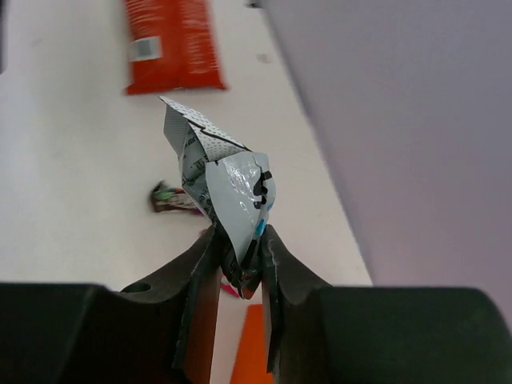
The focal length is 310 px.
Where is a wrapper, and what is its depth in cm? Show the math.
Position in the image: (226, 178)
Opposite edges: (195, 202), (268, 166)
Span in pixels = sqrt((268 - 195)**2 + (202 - 166)**2) = 81 px
True span ~ 3.4 cm
Depth = focal length * true span / span in pixels = 310 * 3.4 / 81 = 13.0 cm
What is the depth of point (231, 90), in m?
0.68
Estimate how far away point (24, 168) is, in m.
0.45
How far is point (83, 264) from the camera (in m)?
0.44
